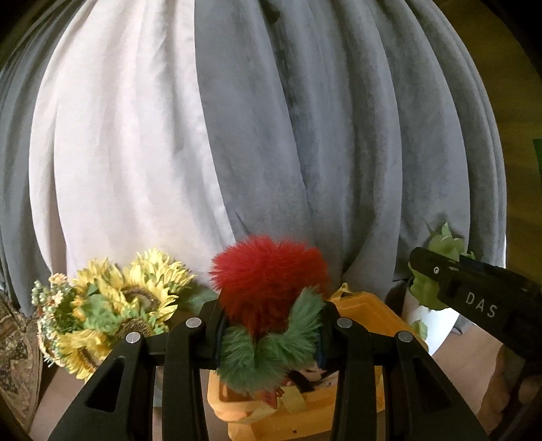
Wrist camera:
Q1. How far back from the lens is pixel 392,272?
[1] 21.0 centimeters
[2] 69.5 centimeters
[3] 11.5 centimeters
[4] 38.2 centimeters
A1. 4

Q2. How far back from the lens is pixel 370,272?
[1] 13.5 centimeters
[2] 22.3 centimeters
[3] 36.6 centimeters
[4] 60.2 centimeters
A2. 3

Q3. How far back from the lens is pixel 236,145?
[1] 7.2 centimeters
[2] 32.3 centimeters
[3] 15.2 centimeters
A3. 2

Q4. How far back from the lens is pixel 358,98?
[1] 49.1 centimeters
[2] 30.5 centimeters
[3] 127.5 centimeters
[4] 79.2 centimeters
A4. 2

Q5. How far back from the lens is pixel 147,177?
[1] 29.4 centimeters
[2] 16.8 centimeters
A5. 1

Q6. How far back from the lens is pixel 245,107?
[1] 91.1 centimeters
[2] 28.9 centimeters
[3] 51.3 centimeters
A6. 2

